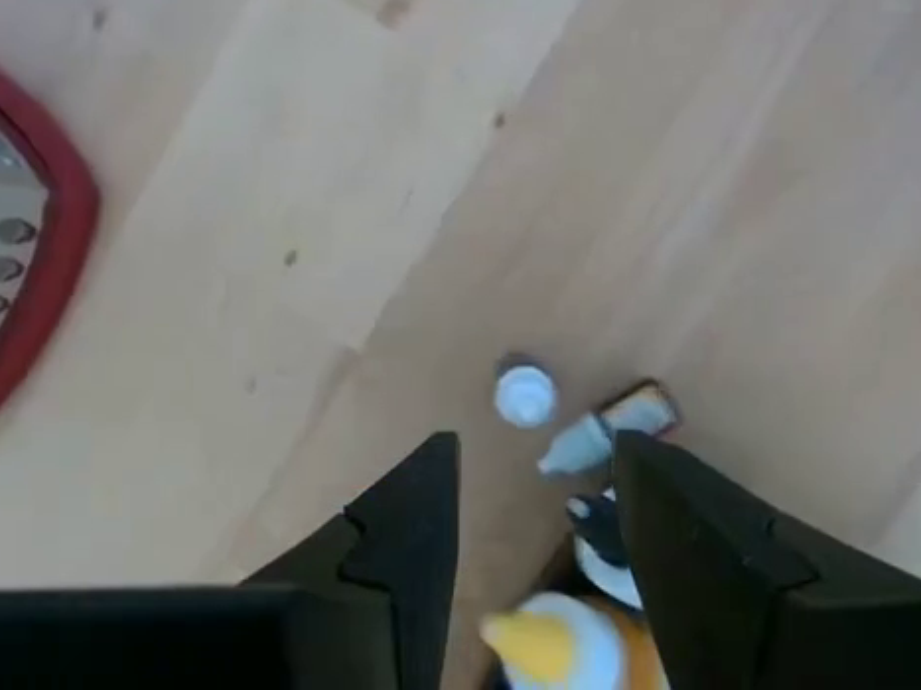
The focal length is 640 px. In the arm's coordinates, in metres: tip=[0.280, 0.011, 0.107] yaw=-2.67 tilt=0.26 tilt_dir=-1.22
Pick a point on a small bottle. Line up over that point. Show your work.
Small bottle: at (641, 411)
Going straight down, the gripper lands at: (498, 374)
Offset right in the picture ≈ 0.046 m
Offset up in the picture ≈ -0.012 m
Picture right, in the arm's axes = (cos(yaw), sin(yaw)) = (cos(-2.67), sin(-2.67)) = (-0.891, -0.454)
Picture up, in the arm's axes = (-sin(yaw), cos(yaw)) = (0.454, -0.891)
Move = offset right · picture right + offset up · picture up = 0.046 · (-0.891, -0.454) + (-0.012) · (0.454, -0.891) = (-0.046, -0.010) m
Goal = tip + move = (0.280, 0.011) + (-0.046, -0.010) = (0.234, 0.001) m
Distance to move = √((-0.046)² + (-0.010)²) = 0.047 m
Lined up to begin with (within 0.02 m)? 0.047 ≥ 0.02, so no
